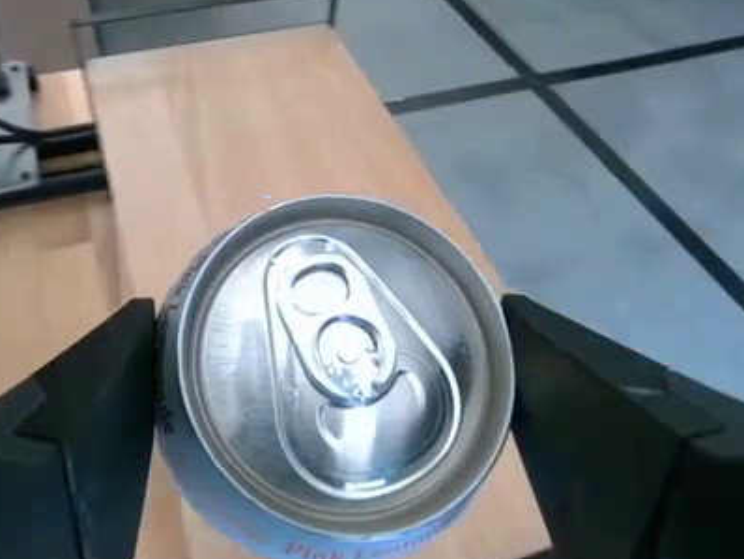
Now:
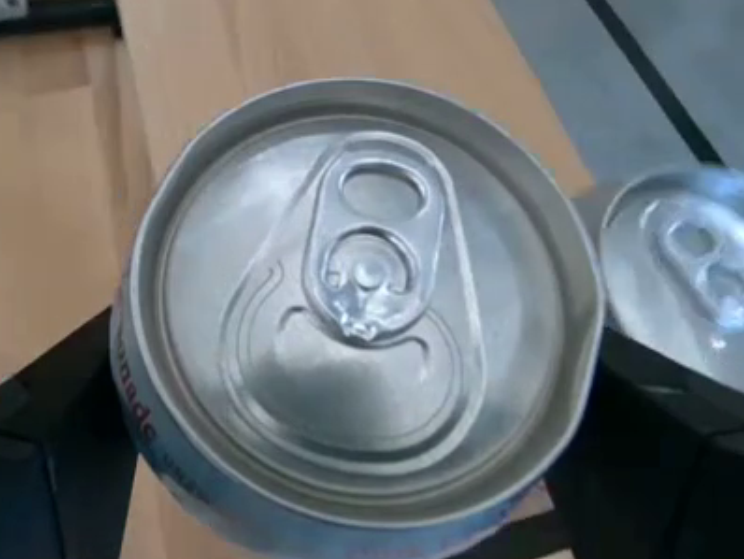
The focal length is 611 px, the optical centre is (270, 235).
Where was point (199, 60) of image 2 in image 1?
[172, 214]
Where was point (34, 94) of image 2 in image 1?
[44, 251]
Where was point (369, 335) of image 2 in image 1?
moved
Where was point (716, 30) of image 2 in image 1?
[686, 128]
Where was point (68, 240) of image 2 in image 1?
hidden
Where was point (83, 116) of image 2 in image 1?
[86, 266]
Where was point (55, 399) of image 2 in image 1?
on the gripper
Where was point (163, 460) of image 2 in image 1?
on the gripper
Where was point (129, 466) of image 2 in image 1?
on the gripper
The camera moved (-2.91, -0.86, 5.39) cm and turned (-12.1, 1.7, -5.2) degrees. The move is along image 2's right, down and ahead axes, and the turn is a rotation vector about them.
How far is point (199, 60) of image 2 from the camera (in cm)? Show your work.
In image 1: (172, 214)
Lens distortion: small
Without the rotation = (172, 214) rotated by (12.1, -1.7, 5.2) degrees = (158, 71)
Shift in x = 158 - 199 = -41 px
Pixels from centre = 158 - 270 = -112 px
Depth = (focal length * move right - pixels from centre * move ahead) / shift = (611 * (-2.91) - (-112) * 5.39) / (-41) = (-1778.01 - (-603.68)) / (-41) = -1174.33 / (-41) = 28.6 cm
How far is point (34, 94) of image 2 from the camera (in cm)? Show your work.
In image 1: (44, 251)
Lens distortion: small
Without the rotation = (44, 251) rotated by (12.1, -1.7, 5.2) degrees = (24, 98)
Shift in x = 24 - 34 = -10 px
Pixels from centre = 24 - 270 = -246 px
Depth = (focal length * move right - pixels from centre * move ahead) / shift = (611 * (-2.91) - (-246) * 5.39) / (-10) = (-1778.01 - (-1325.94)) / (-10) = -452.07 / (-10) = 45.2 cm
